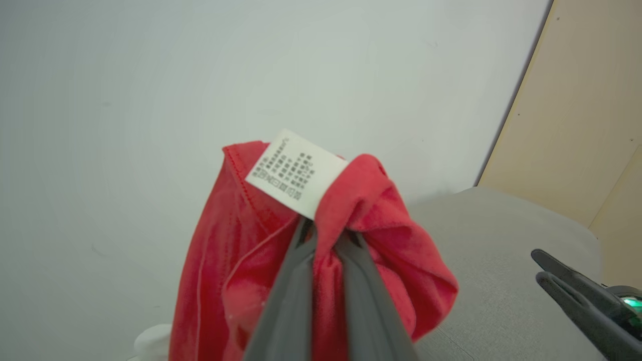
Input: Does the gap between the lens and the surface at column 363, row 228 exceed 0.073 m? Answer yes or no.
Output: Yes.
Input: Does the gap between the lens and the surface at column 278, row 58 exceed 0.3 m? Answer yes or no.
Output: Yes.
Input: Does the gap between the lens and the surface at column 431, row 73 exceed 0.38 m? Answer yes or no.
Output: Yes.
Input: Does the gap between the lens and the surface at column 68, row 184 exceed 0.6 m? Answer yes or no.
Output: No.
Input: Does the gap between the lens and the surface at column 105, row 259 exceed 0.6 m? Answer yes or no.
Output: No.
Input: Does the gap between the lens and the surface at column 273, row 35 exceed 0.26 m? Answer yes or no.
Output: Yes.
